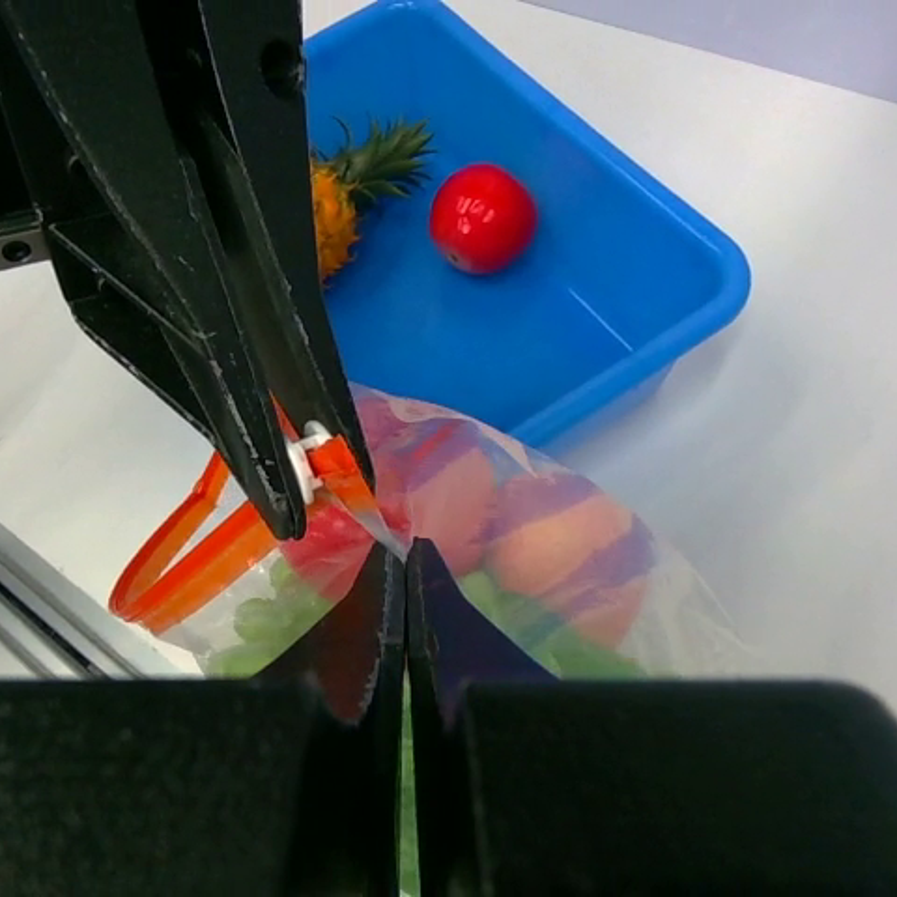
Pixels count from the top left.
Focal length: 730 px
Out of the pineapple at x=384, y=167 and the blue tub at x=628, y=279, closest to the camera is the blue tub.
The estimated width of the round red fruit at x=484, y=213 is 7.6 cm.
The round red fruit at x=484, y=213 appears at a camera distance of 53.7 cm.
